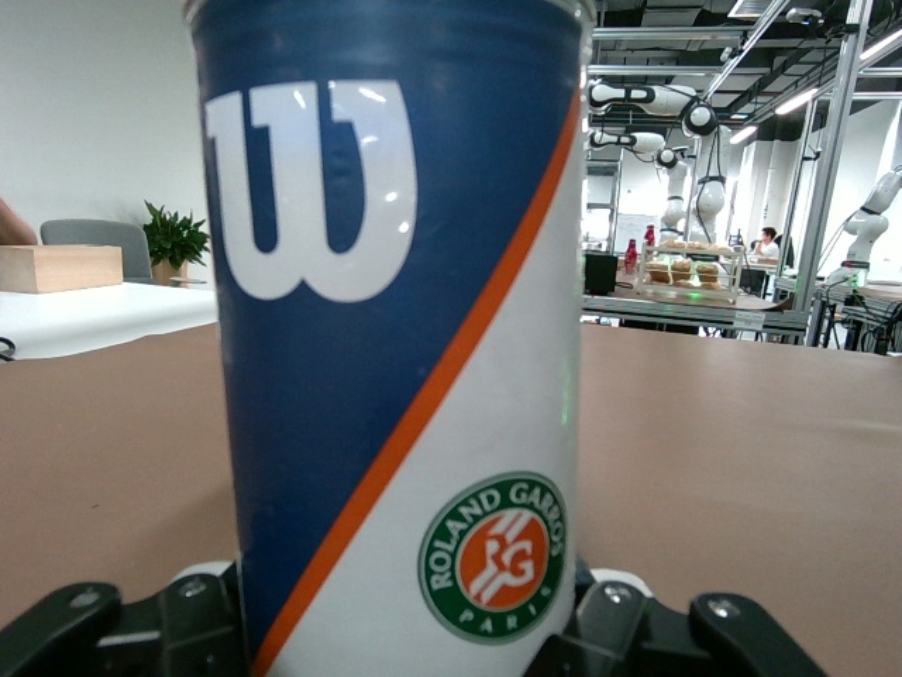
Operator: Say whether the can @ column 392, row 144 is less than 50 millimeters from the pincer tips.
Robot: No
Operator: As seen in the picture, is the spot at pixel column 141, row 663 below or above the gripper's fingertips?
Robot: Below
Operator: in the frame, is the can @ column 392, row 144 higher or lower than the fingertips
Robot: Higher
